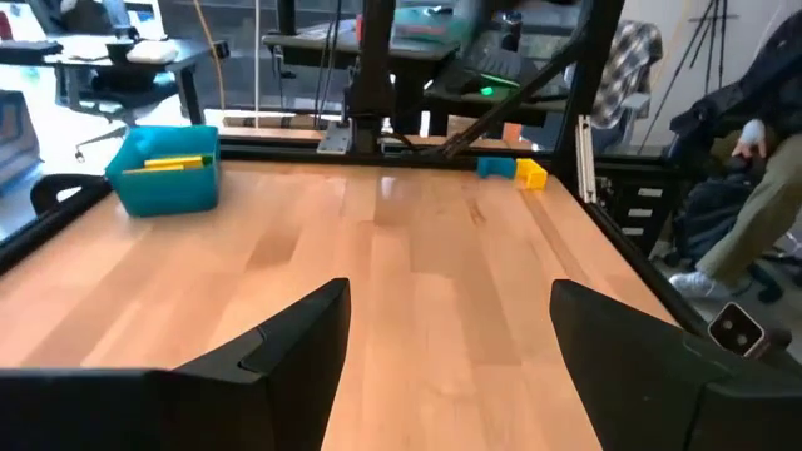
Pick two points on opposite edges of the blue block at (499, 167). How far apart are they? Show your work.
Physical span: about 6.9 cm
Edges: (476, 167), (515, 167)
Apparent span = 515 - 476 = 39 px
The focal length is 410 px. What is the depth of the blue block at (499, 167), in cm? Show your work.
Distance from the camera = focal length * physical span / apparent span = 410 * 6.9 / 39 = 72.5 cm
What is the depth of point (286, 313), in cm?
8.2
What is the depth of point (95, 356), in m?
0.342
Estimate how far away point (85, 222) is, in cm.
51.3
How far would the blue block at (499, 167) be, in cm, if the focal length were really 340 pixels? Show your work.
Distance from the camera = focal length * physical span / apparent span = 340 * 6.9 / 39 = 60.2 cm
